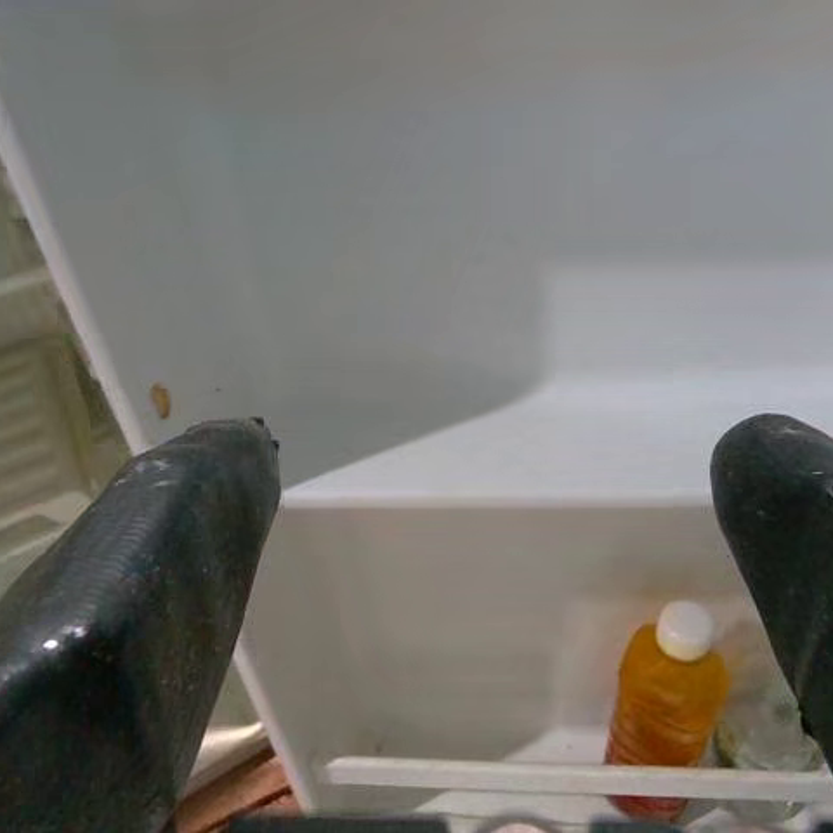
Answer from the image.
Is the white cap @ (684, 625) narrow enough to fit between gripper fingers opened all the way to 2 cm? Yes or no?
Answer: No
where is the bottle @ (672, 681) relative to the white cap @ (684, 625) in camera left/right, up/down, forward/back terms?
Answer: Left: 0.3 cm, down: 3.5 cm and forward: 1.0 cm
